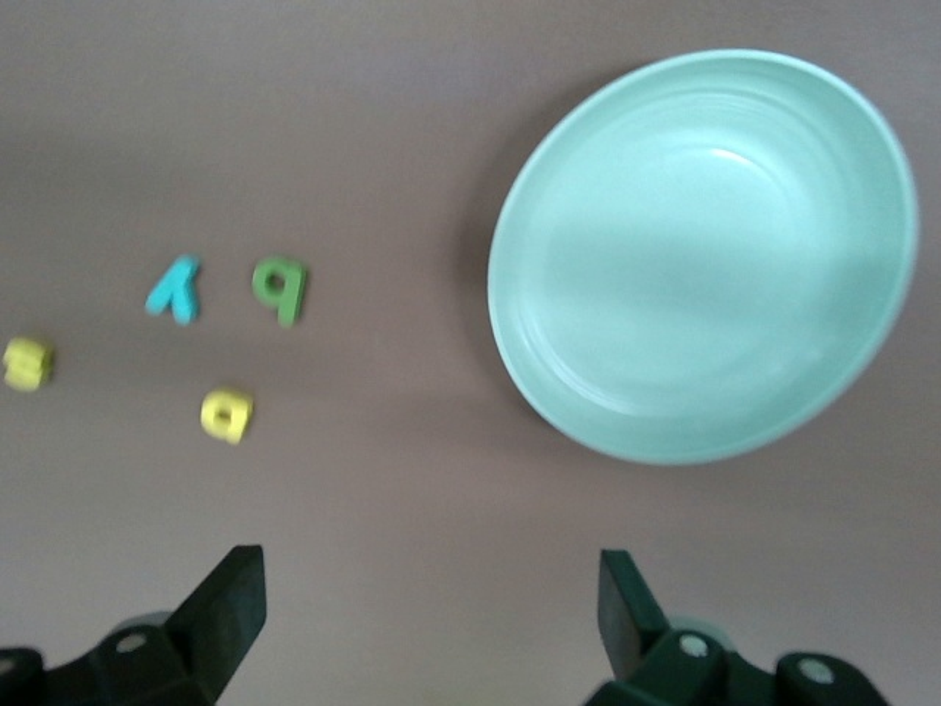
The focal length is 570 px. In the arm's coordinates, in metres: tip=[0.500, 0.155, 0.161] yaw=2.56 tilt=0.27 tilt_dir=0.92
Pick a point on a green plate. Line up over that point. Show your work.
Green plate: at (706, 250)
Where the gripper would land: (456, 354)
Offset right in the picture ~ 0.126 m
Offset up in the picture ~ 0.058 m
Picture right, in the arm's axes = (cos(yaw), sin(yaw)) = (cos(2.56), sin(2.56)) = (-0.836, 0.549)
Picture up, in the arm's axes = (-sin(yaw), cos(yaw)) = (-0.549, -0.836)
Move = offset right * picture right + offset up * picture up = 0.126 * (-0.836, 0.549) + 0.058 * (-0.549, -0.836) = (-0.137, 0.021) m
Goal = tip + move = (0.500, 0.155) + (-0.137, 0.021) = (0.363, 0.176) m
Length of the move = sqrt((-0.137)**2 + 0.021**2) = 0.139 m
Lined up already (within 0.02 m)? 0.139 >= 0.02, so no
